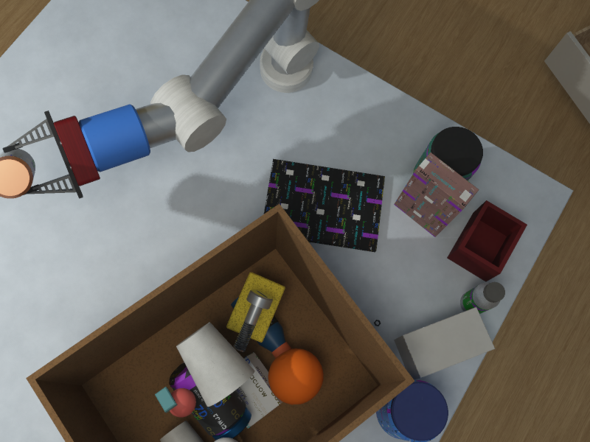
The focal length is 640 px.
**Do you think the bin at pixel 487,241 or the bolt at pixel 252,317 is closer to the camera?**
The bolt is in front.

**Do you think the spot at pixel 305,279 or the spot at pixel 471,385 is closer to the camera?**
The spot at pixel 305,279 is in front.

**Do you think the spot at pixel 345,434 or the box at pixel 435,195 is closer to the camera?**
The spot at pixel 345,434 is in front.

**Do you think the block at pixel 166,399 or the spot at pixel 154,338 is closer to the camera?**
The block at pixel 166,399 is in front.

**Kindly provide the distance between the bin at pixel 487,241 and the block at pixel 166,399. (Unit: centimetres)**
Approximately 60.4cm.

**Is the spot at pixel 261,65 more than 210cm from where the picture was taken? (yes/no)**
No.

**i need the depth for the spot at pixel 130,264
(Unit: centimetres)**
Its depth is about 108.9cm.

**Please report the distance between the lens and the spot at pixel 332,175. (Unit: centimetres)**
That's 113.7cm.

